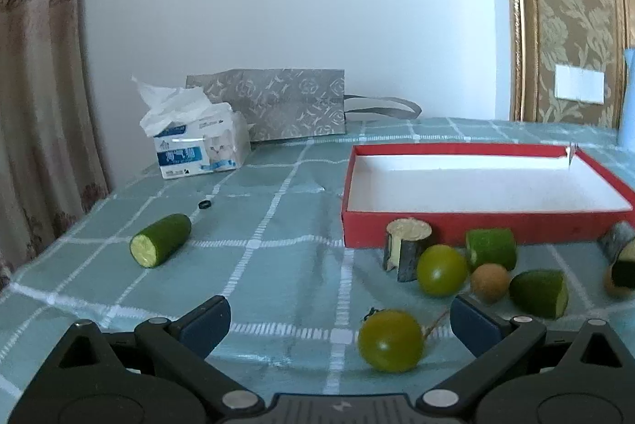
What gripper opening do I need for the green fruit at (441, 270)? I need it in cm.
About 3.5 centimetres.
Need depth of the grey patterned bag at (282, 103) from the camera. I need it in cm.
About 57.3 centimetres.
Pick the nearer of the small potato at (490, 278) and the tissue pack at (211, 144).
The small potato.
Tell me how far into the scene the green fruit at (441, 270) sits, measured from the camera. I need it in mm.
About 214 millimetres.
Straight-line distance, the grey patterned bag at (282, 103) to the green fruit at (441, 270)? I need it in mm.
About 462 millimetres.
